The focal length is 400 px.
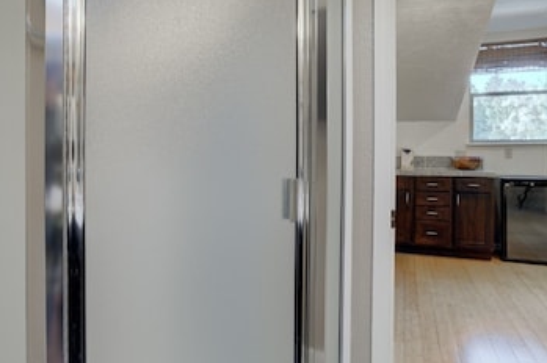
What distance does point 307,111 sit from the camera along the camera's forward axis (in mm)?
1008

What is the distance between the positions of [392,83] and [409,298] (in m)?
2.41

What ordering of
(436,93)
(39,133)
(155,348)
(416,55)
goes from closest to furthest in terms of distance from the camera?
(39,133), (155,348), (416,55), (436,93)

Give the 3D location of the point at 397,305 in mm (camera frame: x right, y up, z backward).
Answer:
(935, -940, -3236)

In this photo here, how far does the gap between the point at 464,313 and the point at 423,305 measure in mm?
277

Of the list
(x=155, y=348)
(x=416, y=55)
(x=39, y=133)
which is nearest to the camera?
(x=39, y=133)

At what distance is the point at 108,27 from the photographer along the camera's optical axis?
2.49ft

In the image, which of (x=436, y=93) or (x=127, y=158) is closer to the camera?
(x=127, y=158)

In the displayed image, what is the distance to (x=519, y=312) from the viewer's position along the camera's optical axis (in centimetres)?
318

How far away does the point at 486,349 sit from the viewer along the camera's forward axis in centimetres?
257

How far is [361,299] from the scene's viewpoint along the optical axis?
5.13 feet

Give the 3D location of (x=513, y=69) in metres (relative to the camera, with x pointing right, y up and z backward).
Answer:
(2.85, 1.37, -4.90)

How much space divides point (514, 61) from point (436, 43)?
2.02 m

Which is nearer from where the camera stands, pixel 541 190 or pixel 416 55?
pixel 416 55

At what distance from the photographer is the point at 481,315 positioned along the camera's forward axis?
310cm

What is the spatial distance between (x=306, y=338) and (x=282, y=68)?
0.69 meters

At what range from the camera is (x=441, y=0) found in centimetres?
294

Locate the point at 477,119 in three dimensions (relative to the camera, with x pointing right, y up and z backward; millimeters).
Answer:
(2490, 792, -5072)

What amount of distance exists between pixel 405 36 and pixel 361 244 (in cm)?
251

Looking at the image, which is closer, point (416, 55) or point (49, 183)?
point (49, 183)

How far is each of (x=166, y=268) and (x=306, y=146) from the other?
1.45 feet

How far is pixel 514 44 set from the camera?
4.85 m

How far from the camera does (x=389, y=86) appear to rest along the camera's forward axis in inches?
58.5
